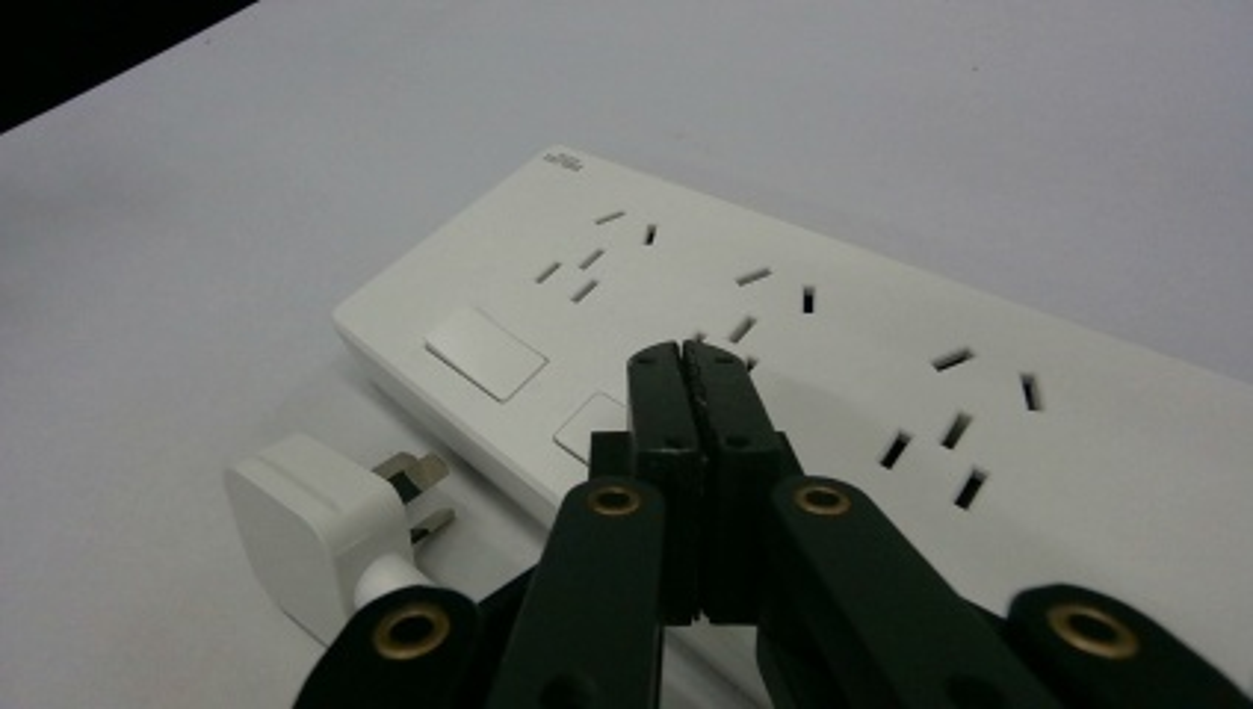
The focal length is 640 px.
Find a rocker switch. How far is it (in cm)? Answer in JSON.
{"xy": [486, 353], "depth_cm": 14.0}
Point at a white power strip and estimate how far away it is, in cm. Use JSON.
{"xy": [828, 355], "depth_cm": 12.4}
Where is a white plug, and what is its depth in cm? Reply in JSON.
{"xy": [317, 539], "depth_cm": 10.8}
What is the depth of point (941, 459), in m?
0.11
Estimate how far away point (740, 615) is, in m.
0.08
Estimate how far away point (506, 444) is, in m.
0.12
